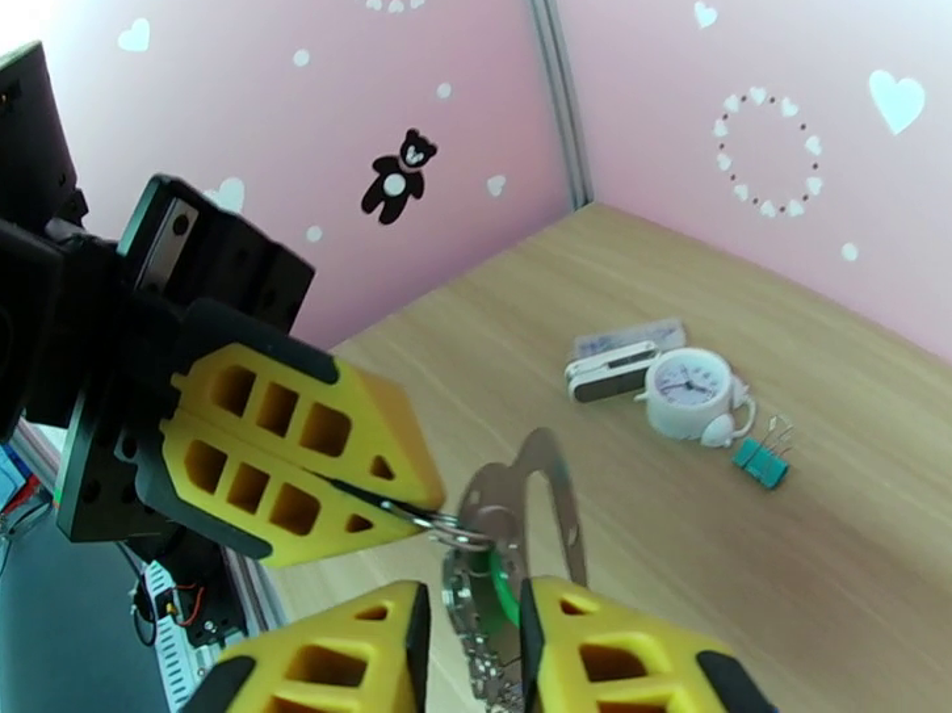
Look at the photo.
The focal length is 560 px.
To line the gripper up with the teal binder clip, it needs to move 0.256 metres right.
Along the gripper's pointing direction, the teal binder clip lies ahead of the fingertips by 0.268 metres.
